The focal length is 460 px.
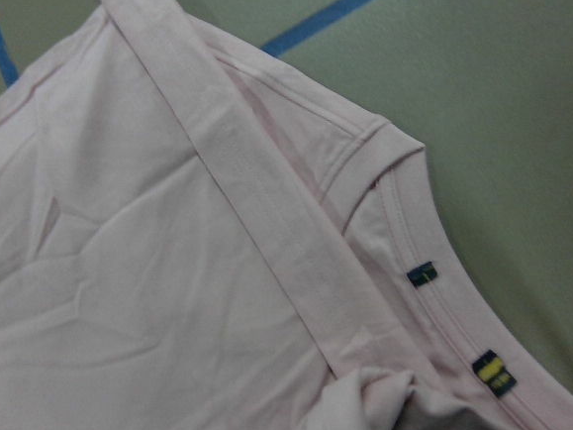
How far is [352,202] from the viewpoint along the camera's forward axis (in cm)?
21.8

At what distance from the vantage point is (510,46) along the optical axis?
21.6 cm

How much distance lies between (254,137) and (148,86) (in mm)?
68

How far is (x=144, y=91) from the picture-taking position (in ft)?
0.819

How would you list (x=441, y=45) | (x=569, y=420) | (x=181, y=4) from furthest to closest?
(x=181, y=4)
(x=441, y=45)
(x=569, y=420)

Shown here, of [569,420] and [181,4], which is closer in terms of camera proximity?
[569,420]

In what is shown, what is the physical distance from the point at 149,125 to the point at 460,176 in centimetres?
16.2

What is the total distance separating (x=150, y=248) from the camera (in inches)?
9.34

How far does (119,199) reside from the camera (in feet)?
0.804

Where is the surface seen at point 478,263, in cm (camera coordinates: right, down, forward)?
(8.7, 2.2, 20.6)

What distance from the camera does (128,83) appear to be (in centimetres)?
25.4

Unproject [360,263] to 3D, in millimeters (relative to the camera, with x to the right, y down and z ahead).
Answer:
(34, 22, 211)

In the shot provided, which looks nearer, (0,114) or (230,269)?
(230,269)

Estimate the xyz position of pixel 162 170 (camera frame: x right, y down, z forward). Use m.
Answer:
(-0.066, -0.023, 0.244)

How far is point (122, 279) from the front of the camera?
238mm

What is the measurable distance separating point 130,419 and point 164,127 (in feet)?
0.492

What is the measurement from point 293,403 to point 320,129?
0.432 feet

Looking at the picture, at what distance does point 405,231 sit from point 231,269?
0.282 ft

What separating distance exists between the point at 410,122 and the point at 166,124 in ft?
0.417

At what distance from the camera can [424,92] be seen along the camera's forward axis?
0.222m

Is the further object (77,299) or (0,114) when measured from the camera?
(0,114)

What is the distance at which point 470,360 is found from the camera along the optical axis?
198 mm

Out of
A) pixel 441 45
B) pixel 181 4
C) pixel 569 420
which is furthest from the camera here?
pixel 181 4
